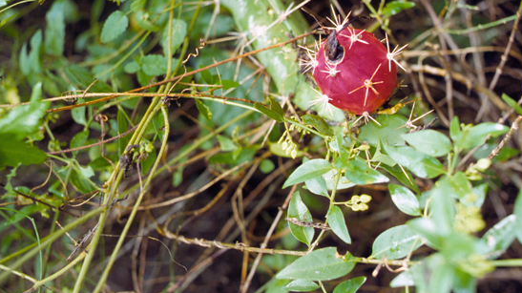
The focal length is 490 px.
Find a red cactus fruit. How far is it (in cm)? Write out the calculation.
Location: (355, 71)
Edge pixels: (329, 34), (380, 105)
Size in pixels = sqrt((380 - 329)**2 + (105 - 34)**2) = 87 px
Real size ~ 4.9 cm
Distance = focal length * real size / size in pixels = 490 * 4.9 / 87 = 27.6 cm
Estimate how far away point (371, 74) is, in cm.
27.5
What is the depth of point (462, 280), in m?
0.184
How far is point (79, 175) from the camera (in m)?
0.346
